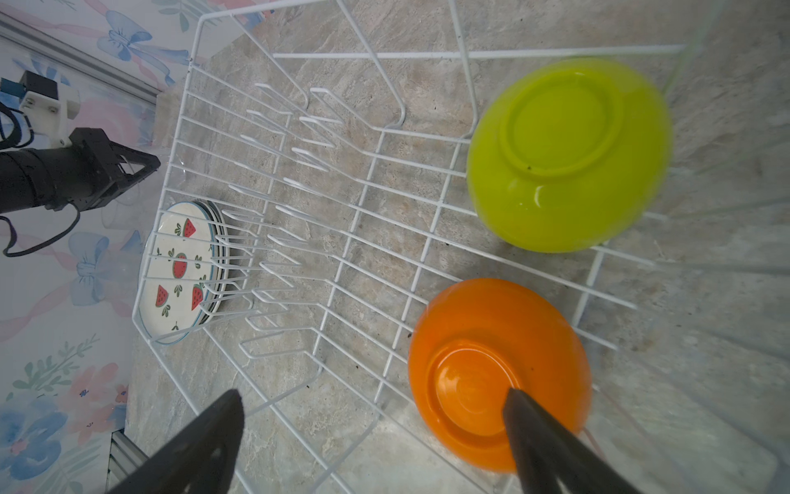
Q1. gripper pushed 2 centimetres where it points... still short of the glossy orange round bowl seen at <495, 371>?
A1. Yep.

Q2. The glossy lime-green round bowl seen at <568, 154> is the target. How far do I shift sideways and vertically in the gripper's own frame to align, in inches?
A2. Right by 3.9 inches; up by 2.5 inches.

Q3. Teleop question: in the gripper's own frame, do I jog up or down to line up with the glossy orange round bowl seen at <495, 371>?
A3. Down.

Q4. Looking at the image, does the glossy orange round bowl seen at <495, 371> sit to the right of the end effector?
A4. Yep.

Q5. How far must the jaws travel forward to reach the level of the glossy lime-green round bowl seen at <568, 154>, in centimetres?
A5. 7.9 centimetres.

